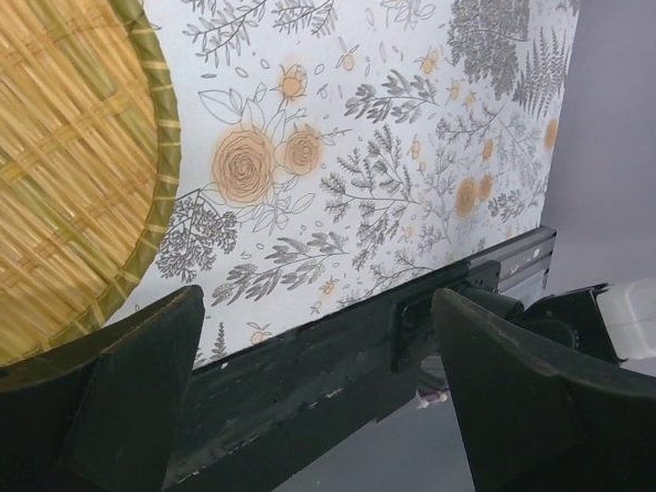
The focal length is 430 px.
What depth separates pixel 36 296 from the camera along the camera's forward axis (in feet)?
0.513

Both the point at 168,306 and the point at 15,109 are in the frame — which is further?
the point at 15,109

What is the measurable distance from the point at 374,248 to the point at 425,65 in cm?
14.2

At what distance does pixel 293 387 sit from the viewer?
11.86 inches

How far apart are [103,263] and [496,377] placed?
0.147 metres

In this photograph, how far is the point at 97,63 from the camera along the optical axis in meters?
0.153

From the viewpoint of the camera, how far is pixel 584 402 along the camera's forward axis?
67 millimetres

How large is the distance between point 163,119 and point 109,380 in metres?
0.115

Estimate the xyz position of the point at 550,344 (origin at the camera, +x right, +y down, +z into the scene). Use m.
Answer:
(0.050, 0.022, 0.096)

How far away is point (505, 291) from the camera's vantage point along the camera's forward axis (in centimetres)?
55.8

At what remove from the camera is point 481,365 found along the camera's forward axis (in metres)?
0.109

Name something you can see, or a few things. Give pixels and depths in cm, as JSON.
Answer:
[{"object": "woven-straw yellow plate", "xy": [43, 154], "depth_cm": 15.1}]

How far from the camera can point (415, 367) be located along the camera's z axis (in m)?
0.423

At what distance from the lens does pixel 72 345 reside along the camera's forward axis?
9.1 centimetres

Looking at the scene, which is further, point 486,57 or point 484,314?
point 486,57

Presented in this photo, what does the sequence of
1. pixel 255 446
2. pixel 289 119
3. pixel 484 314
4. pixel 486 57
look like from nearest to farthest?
1. pixel 484 314
2. pixel 289 119
3. pixel 255 446
4. pixel 486 57

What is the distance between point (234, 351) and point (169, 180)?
11.9 centimetres

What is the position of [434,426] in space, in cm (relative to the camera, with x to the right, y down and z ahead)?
(12.3, 20.8, 49.8)
